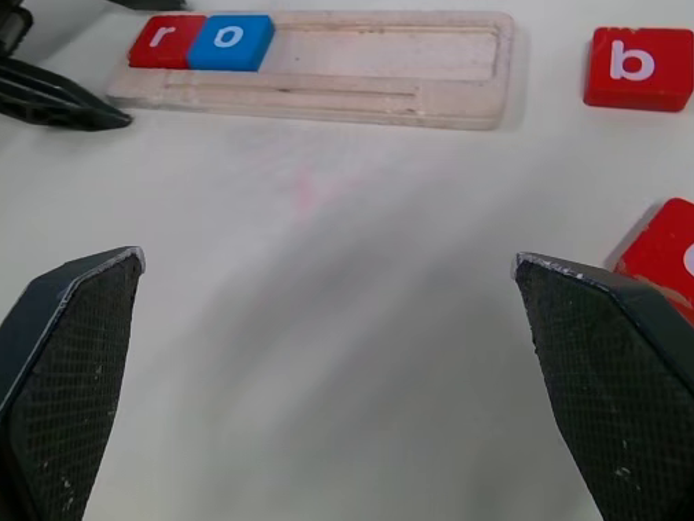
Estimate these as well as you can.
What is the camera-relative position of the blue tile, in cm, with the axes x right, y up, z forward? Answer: [-2.2, 8.6, 23.5]
